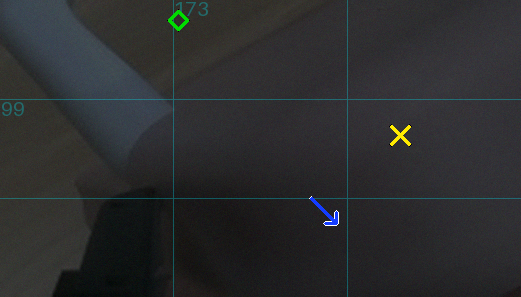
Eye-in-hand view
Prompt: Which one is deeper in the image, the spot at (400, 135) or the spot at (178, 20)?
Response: The spot at (178, 20).

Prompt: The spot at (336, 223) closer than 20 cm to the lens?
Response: Yes.

